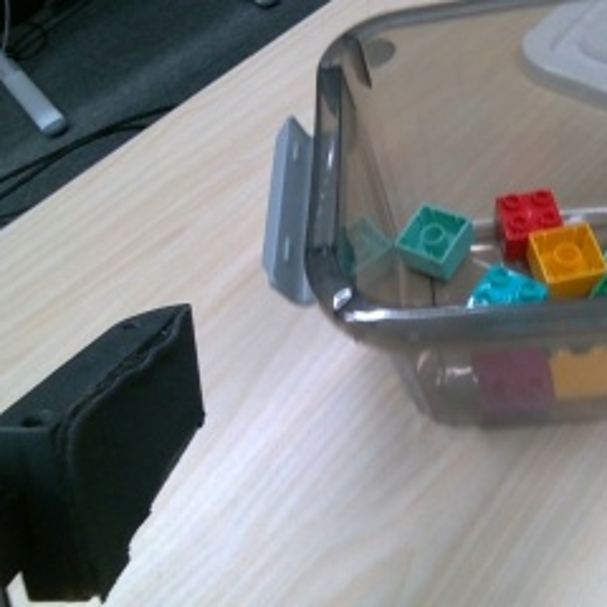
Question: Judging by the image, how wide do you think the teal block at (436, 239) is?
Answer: ~3.5 centimeters

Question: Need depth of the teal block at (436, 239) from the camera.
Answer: ~30.7 centimeters

